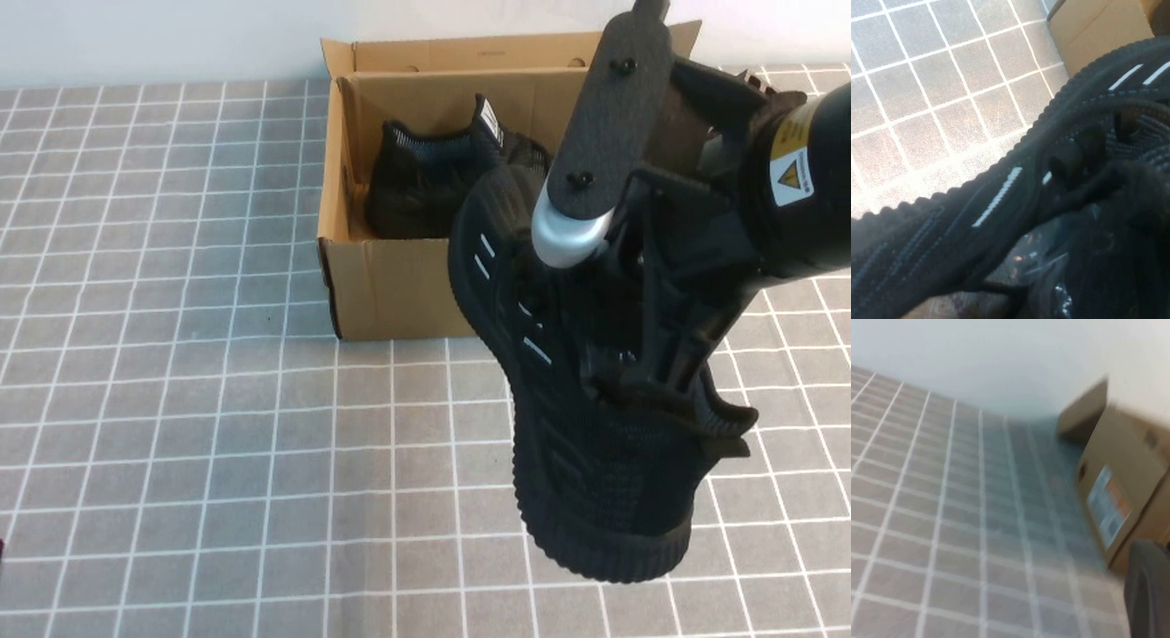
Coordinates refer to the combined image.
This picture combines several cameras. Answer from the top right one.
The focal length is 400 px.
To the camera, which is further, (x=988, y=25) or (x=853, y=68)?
(x=988, y=25)

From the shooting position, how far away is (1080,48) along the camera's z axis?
0.375 meters

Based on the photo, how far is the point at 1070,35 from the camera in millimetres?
381

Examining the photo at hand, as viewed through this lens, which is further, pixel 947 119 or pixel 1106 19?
pixel 947 119

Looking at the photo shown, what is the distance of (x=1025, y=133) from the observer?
389 mm

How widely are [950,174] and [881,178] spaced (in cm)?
5.8

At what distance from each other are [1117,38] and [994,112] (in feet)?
0.421

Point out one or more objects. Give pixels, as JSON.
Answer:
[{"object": "shoe", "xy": [979, 213]}]

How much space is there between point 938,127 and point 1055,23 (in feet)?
0.517

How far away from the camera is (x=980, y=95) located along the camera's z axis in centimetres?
38.1

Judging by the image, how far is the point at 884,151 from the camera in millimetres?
344

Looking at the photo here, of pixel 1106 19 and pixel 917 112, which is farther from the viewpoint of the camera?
pixel 917 112

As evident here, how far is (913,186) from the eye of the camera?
346 millimetres

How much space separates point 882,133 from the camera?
1.137 feet

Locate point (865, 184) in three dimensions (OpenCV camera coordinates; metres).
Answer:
(-0.120, 0.021, 0.334)

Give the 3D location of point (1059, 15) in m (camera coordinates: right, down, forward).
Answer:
(0.047, -0.139, 0.388)

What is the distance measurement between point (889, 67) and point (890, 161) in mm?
84

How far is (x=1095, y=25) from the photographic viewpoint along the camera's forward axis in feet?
1.118
